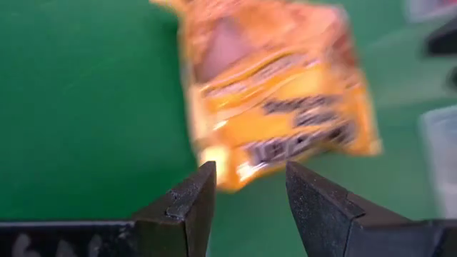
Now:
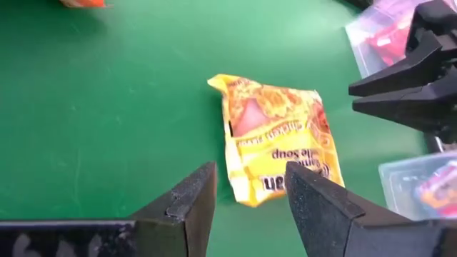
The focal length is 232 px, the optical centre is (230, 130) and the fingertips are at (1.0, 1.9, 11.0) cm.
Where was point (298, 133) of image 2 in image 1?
[306, 72]
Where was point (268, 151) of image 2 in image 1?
[256, 104]
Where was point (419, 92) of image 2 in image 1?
out of view
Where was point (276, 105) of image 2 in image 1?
[268, 27]
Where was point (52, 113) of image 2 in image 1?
out of view
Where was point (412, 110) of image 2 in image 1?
out of view
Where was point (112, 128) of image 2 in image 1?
out of view
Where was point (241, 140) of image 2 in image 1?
[212, 89]
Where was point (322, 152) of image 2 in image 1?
[346, 98]
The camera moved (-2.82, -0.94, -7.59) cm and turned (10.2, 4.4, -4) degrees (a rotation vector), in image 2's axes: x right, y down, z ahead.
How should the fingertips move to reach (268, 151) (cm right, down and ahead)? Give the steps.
In image 1: (256, 104)
Lens distortion: small
With the camera's turn undone = (256, 104) rotated by (-10.2, -4.4, 4) degrees = (238, 147)
Shift in x = 238 − 268 = -30 px
Pixels from centre = 238 − 230 = 8 px
Depth = (focal length × move right − pixels from centre × move ahead) ÷ shift = (232 × (-2.82) − 8 × (-7.59)) ÷ (-30) = (-654.24 − (-60.72)) ÷ (-30) = -593.52 ÷ (-30) = 19.8 cm
Right of the camera = (x − centre x) × depth ÷ focal length = (268 − 230) × 19.8 ÷ 232 = 3.2 cm
Down from the camera = (y − centre y) × depth ÷ focal length = (151 − 130) × 19.8 ÷ 232 = 1.8 cm
Offset = (right, down, depth) − fingertips = (3.2, 1.8, 19.8) − (1.0, 1.9, 11.0) = (2.2, -0.1, 8.8) cm
Between the fingers? no
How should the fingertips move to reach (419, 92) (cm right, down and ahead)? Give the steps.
In image 1: out of view, so can't triangulate
Depth ≈ 18.4 cm
Right of the camera ≈ 15.2 cm
Down from the camera ≈ -3.1 cm
Offset = (right, down, depth) − fingertips = (15.2, -3.1, 18.4) − (1.0, 1.9, 11.0) = (14.2, -5.0, 7.4) cm
Between the fingers? no
